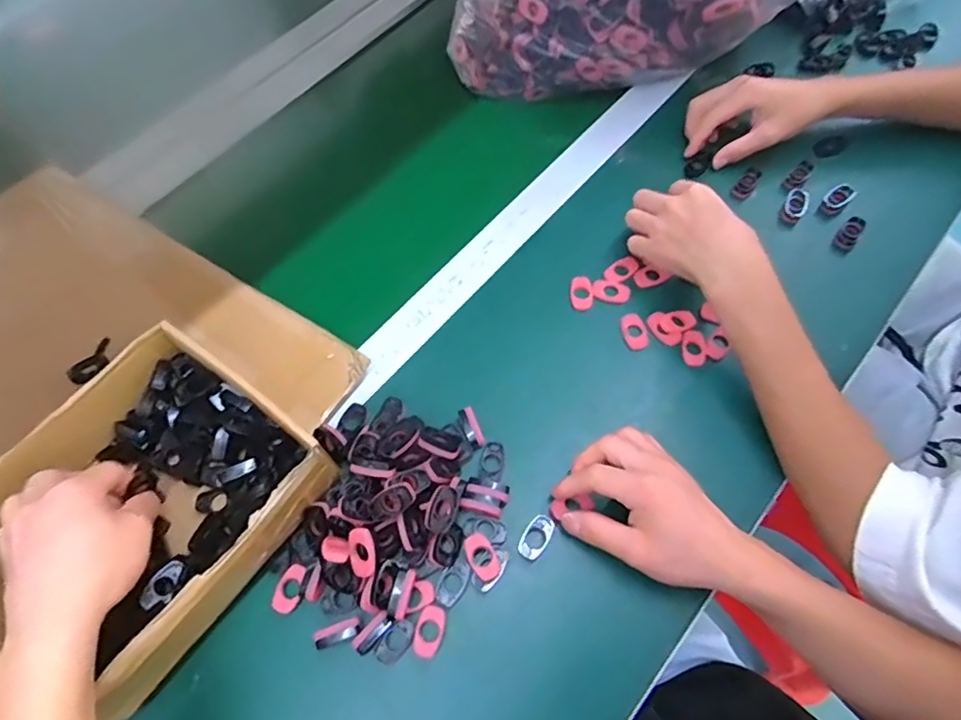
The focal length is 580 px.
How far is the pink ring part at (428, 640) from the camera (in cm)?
40.2
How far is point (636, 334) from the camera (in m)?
0.50
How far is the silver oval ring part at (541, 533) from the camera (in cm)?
42.5
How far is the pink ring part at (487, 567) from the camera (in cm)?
41.6
